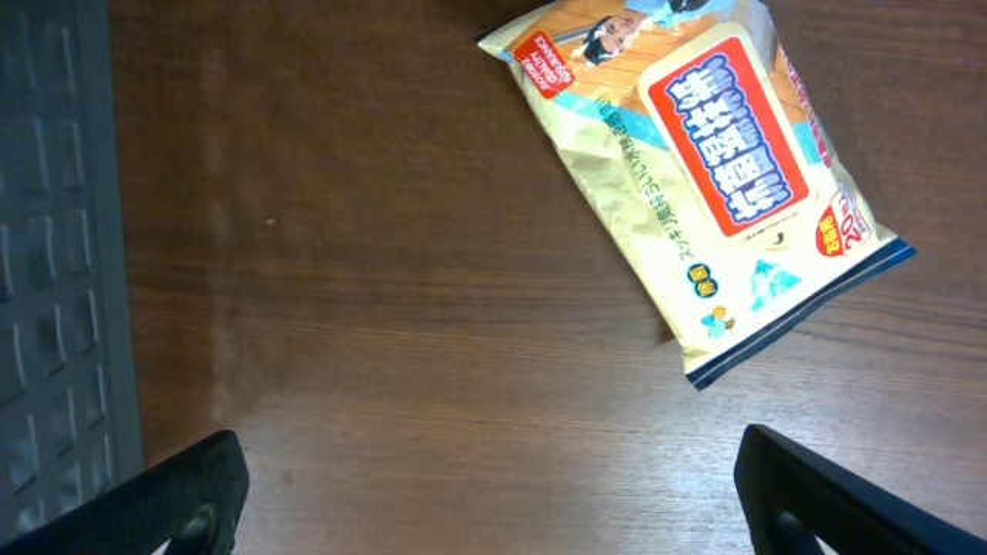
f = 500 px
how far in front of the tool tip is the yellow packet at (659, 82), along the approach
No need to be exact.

18 cm

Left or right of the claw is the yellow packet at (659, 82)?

right

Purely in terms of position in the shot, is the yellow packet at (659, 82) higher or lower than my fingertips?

higher

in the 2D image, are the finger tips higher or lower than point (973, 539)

higher

